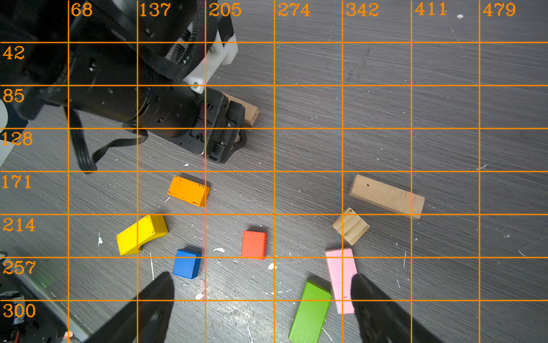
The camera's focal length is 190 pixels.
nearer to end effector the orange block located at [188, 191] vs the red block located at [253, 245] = The red block
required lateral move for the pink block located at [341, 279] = Right
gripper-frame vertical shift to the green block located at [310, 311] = Down 135 millimeters
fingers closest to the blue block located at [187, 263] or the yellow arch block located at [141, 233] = The blue block
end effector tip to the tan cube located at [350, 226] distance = 166 millimeters
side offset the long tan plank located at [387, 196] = Right 148 millimeters
